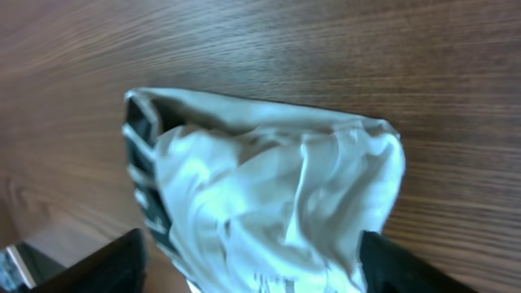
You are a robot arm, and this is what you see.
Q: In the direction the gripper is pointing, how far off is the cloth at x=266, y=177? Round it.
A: 4 centimetres
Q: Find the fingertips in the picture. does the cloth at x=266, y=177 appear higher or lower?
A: higher
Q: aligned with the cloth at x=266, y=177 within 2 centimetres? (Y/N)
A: Y
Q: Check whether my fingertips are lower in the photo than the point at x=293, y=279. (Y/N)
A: N
